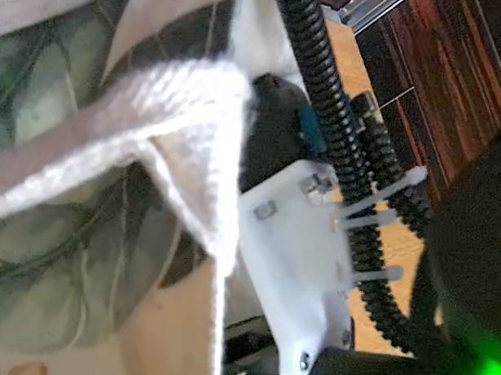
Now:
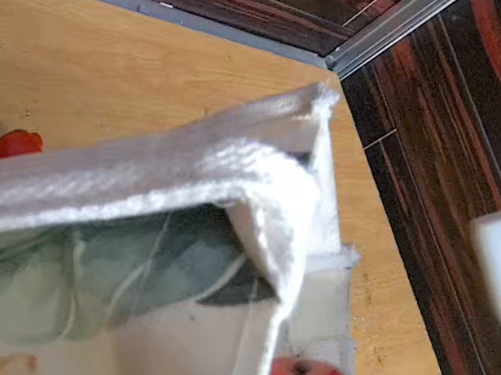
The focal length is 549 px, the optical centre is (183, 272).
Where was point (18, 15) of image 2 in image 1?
out of view
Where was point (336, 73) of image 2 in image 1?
[350, 26]
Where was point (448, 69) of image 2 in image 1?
[471, 19]
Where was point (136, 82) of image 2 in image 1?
hidden
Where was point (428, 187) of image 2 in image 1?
[447, 147]
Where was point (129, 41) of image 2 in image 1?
out of view
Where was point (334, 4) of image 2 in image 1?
out of view
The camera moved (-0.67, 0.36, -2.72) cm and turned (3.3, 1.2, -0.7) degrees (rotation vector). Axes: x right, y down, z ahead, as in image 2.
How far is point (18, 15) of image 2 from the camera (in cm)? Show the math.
Match in image 1: out of view, so can't triangulate
Depth: about 47.7 cm
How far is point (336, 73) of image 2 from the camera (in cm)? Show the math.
Match in image 1: (350, 26)
Lens distortion: small, but non-square pixels can throw off triangulation
Depth: about 87.0 cm
